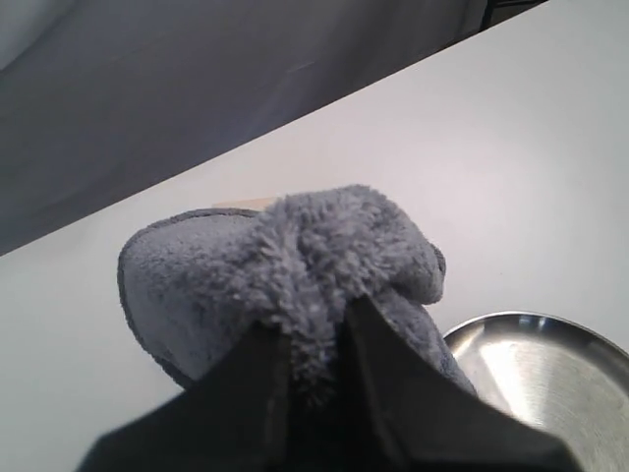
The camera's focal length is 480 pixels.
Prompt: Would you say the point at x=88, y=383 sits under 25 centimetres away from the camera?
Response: nope

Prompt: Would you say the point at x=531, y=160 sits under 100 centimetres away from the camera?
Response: yep

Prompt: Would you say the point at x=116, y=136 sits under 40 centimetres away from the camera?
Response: nope

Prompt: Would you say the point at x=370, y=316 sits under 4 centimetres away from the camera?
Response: nope

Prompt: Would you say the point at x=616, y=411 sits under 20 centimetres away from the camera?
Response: nope

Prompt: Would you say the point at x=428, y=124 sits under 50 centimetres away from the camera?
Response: nope

